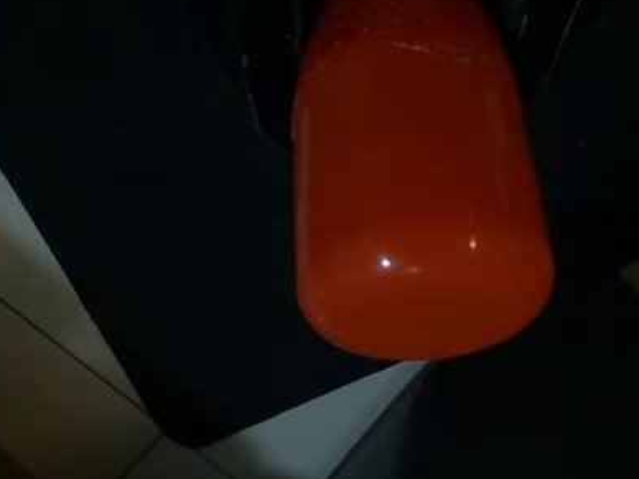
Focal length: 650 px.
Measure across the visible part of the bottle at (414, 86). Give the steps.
Actual size ~ 2.4 cm
Endpoints: (297, 89), (514, 84)
Apparent size = sqrt((514 - 297)**2 + (89 - 84)**2) = 217 px
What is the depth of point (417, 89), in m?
0.066
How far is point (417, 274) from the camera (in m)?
0.064
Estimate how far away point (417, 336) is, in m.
0.072
